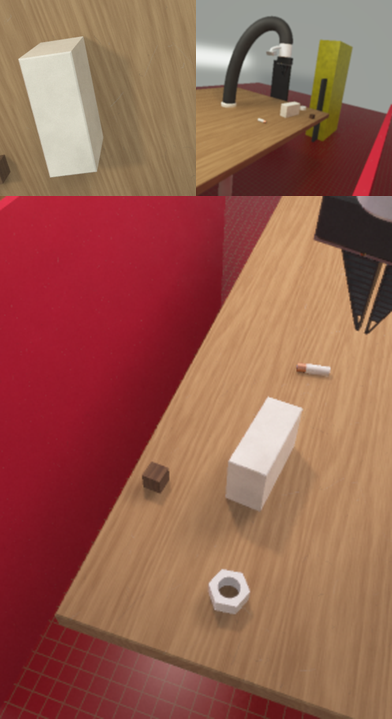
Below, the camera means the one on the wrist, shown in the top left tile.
Depth estimate for the point at [190, 174], please. (Unit: centimetres) Tell me briefly. Answer: Relative to the camera, the point at [190, 174] sits at a depth of 39.5 centimeters.
Depth estimate for the point at [91, 96], please. (Unit: centimetres) Tell me briefly. Answer: Relative to the camera, the point at [91, 96] sits at a depth of 34.3 centimeters.
Depth estimate for the block at [63, 106], please. (Unit: centimetres) Tell me briefly. Answer: Relative to the camera, the block at [63, 106] sits at a depth of 29.7 centimeters.
Depth estimate for the point at [73, 139], please. (Unit: centimetres) Tell me briefly. Answer: Relative to the camera, the point at [73, 139] sits at a depth of 30.9 centimeters.
Depth estimate for the point at [57, 154], please. (Unit: centimetres) Tell me briefly. Answer: Relative to the camera, the point at [57, 154] sits at a depth of 31.6 centimeters.
